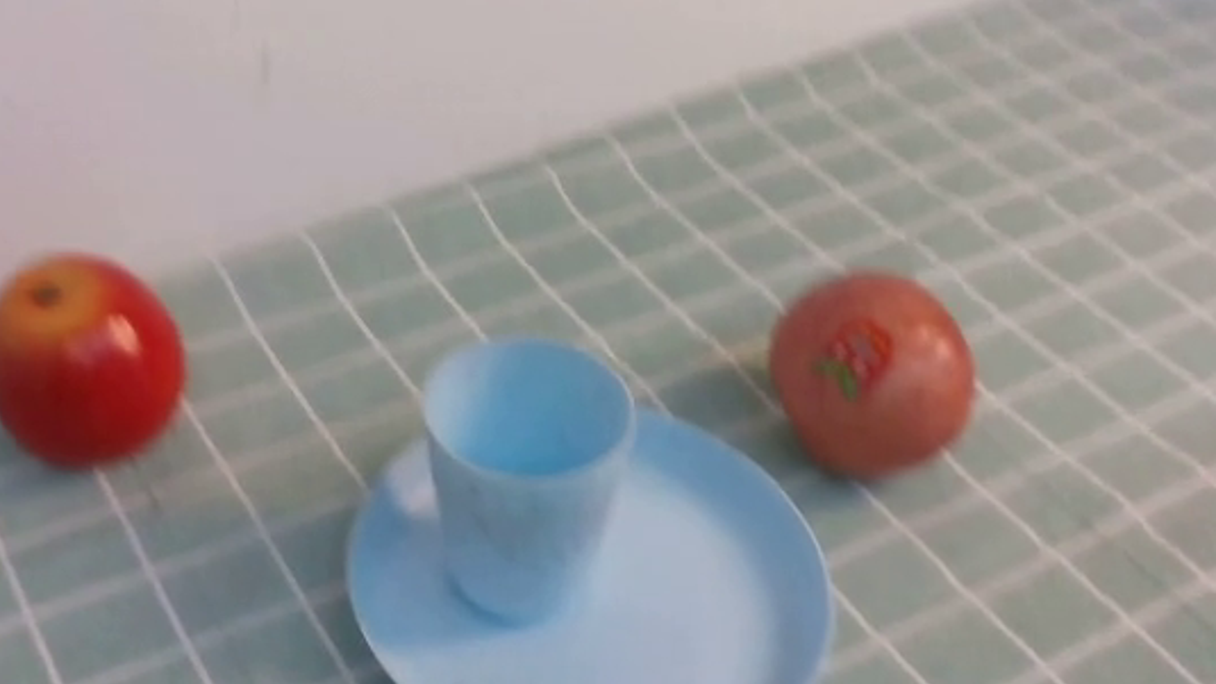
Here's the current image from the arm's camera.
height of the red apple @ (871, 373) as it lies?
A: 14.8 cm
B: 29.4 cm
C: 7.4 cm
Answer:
C
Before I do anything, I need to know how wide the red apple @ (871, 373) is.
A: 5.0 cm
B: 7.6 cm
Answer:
B
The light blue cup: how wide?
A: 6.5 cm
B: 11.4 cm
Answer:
A
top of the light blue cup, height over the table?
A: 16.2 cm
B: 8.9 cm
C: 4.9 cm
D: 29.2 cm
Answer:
B
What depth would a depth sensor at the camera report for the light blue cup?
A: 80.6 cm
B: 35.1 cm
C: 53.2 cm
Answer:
C
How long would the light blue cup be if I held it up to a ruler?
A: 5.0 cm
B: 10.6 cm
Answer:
B
